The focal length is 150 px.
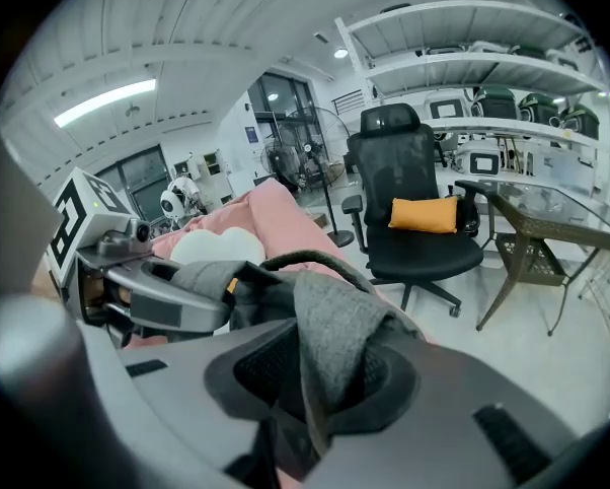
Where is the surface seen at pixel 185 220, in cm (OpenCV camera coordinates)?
(-178.5, -35.5, 198.1)

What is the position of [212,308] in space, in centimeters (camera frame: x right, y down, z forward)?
(-7.4, 5.0, 10.6)

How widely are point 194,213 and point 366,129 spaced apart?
2.381 metres

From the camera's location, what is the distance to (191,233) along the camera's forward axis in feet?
1.228

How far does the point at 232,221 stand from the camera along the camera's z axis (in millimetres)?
454

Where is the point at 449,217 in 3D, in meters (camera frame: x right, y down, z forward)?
(0.702, -0.133, 0.566)

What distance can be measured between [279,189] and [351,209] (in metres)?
0.270

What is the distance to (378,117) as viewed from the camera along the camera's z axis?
67.7 centimetres

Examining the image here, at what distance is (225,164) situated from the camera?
8.823 feet

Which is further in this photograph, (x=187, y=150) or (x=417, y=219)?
(x=187, y=150)

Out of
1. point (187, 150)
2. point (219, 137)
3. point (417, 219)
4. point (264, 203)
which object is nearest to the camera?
point (264, 203)

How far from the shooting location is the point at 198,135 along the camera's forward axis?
260.5 cm

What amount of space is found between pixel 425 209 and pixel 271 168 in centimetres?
416.3

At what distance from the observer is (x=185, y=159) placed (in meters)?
2.275

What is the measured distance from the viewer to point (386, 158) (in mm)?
764

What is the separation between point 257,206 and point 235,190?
303.4 cm

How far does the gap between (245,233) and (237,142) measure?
412.6 centimetres

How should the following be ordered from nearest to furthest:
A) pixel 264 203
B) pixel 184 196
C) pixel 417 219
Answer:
pixel 264 203 → pixel 417 219 → pixel 184 196

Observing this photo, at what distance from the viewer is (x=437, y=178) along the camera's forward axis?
82.4 cm

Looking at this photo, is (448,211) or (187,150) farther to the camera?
(187,150)

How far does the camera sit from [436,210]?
615 mm

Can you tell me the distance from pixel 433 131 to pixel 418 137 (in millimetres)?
120

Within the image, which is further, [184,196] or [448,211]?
[184,196]
